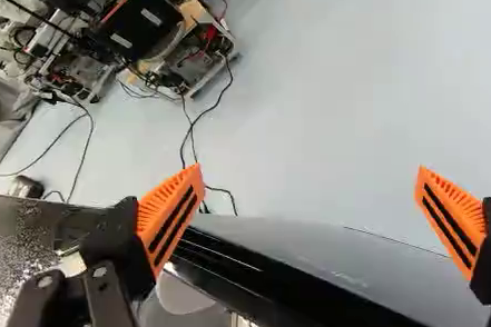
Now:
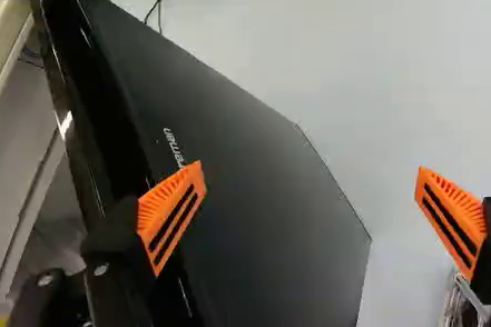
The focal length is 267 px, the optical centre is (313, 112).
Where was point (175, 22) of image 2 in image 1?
[207, 145]
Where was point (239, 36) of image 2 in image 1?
[268, 146]
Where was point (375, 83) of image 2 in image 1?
[414, 165]
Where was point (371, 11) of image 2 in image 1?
[386, 96]
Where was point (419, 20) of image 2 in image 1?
[435, 93]
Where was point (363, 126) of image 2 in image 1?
[416, 214]
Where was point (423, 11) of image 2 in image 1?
[436, 84]
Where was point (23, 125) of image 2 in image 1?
out of view
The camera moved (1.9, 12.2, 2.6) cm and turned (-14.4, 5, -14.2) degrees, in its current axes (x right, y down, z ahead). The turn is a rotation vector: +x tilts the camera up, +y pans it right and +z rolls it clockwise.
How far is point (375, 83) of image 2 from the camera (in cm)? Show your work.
Same point in image 1: (414, 165)
Lens distortion: small
Corrected for the turn = (414, 165) rotated by (14.4, -5, 14.2) degrees = (379, 116)
Parallax in y = 116 − 83 = 33 px
Pixels from centre = 116 − 112 = 4 px
Depth = (focal length × move down − pixels from centre × move ahead) / parallax = (267 × 12.2 − 4 × 2.6) / 33 = (3257.4 − 10.4) / 33 = 3247 / 33 = 98.4 cm
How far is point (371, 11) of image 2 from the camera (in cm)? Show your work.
Same point in image 1: (386, 96)
Lens distortion: small
Corrected for the turn = (386, 96) rotated by (14.4, -5, 14.2) degrees = (374, 44)
Parallax in y = 44 − 11 = 33 px
Pixels from centre = 44 − 112 = -68 px
Depth = (focal length × move down − pixels from centre × move ahead) / parallax = (267 × 12.2 − (-68) × 2.6) / 33 = (3257.4 − (-176.8)) / 33 = 3434.2 / 33 = 104.1 cm
